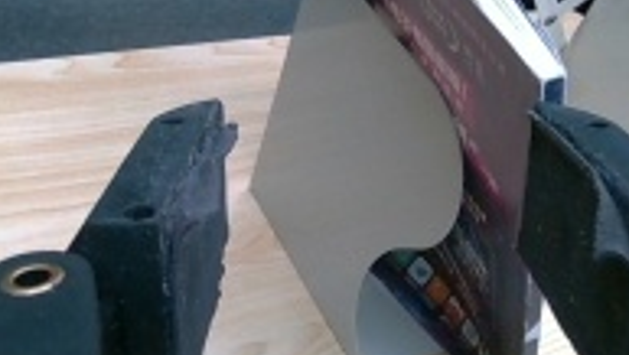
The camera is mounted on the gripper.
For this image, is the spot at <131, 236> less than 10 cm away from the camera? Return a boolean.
True
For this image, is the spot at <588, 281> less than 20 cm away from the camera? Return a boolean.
True
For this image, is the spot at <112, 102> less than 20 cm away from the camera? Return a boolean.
False
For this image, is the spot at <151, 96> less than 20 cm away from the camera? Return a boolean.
False
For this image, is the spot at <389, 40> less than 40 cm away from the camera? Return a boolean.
True
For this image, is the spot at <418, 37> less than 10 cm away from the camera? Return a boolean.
False
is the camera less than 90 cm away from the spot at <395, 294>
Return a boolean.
True
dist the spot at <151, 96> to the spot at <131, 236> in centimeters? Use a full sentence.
Measured in 3D, the distance from the spot at <151, 96> to the spot at <131, 236> is 41.1 cm.
